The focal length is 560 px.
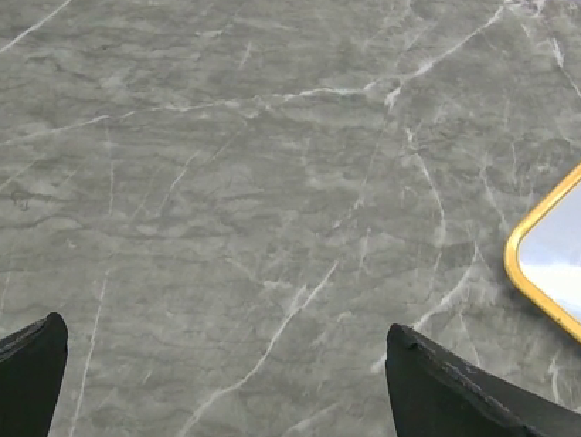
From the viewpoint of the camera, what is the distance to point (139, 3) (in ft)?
1.232

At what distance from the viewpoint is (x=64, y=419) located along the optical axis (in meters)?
0.205

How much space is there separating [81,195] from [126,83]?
88mm

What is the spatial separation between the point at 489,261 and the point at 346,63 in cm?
16.0

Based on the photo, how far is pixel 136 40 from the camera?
352mm

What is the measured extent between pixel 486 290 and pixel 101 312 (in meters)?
0.185

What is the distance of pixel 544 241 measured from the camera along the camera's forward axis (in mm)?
260

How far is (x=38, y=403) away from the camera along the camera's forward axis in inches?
4.89

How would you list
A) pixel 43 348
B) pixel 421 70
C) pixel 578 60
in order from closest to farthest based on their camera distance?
1. pixel 43 348
2. pixel 421 70
3. pixel 578 60

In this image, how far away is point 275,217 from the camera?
0.930 feet

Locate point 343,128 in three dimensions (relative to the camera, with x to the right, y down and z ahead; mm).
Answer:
(30, -52, 333)

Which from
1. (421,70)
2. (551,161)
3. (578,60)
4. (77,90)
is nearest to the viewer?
(77,90)

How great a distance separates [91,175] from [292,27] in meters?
0.181

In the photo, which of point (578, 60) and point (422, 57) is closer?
point (422, 57)

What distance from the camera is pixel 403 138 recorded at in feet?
1.102

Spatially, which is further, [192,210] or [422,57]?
[422,57]

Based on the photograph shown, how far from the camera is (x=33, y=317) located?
0.748 feet

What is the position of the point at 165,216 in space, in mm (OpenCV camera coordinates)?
(-62, -1, 272)

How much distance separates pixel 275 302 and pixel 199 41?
0.192m

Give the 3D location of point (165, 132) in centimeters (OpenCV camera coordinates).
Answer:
(-7.0, -4.7, 30.7)

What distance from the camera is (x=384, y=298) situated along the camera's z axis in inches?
10.43

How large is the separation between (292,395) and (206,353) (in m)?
0.041

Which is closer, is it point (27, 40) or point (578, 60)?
point (27, 40)
